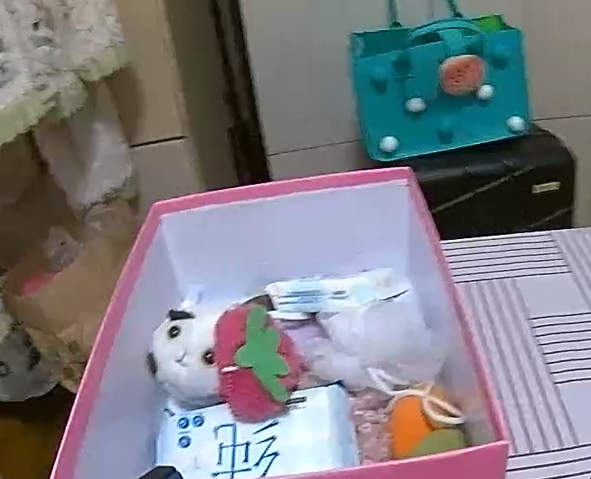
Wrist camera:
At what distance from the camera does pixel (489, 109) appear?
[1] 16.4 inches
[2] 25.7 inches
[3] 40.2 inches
3

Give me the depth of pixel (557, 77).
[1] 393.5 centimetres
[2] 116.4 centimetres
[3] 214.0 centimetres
2

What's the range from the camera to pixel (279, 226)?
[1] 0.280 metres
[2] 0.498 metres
2

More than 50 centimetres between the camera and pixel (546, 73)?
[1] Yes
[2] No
1

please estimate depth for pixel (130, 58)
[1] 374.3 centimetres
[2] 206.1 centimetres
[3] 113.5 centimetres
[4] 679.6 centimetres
3

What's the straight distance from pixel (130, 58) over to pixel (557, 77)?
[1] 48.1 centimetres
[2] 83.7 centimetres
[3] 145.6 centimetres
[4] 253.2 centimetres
2

